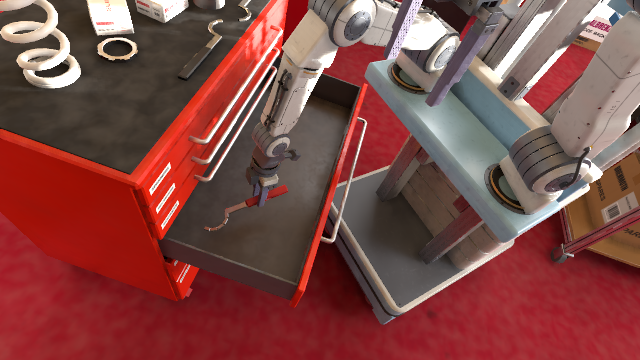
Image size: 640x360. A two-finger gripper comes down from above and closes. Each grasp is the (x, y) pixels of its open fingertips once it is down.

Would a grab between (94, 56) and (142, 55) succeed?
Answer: Yes

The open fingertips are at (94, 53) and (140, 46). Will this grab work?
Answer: Yes

